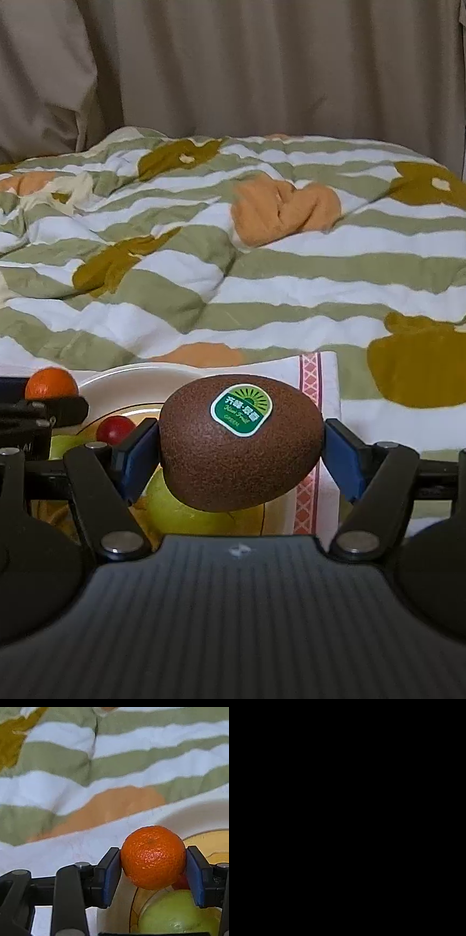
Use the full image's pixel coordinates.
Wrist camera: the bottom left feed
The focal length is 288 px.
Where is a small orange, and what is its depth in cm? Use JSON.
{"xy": [152, 856], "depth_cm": 13.6}
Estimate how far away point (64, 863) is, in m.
0.23
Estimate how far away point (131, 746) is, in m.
0.59
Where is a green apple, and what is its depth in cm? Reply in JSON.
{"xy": [176, 912], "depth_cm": 15.2}
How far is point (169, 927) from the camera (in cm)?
14.7
